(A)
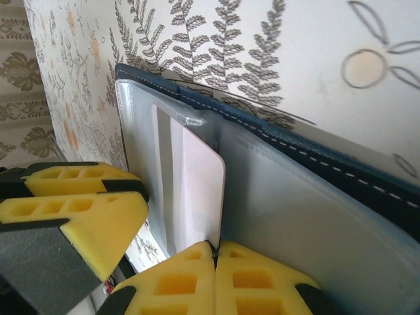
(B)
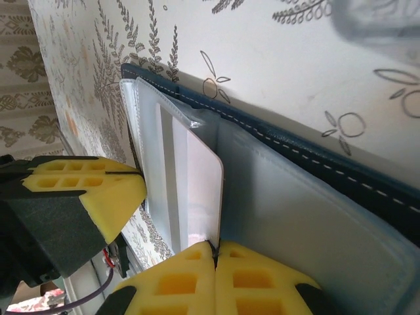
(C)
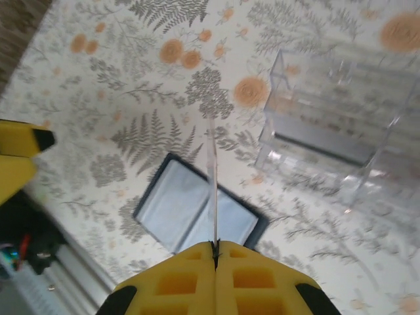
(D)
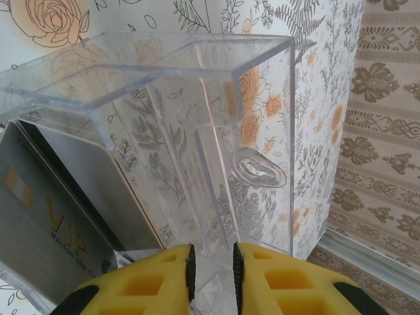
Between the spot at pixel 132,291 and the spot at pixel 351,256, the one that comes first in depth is the spot at pixel 132,291.
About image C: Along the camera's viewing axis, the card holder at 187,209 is 31.2 centimetres out.
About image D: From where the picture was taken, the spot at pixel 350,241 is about 64.0 centimetres away.
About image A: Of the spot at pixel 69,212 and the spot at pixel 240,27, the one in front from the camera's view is the spot at pixel 240,27.
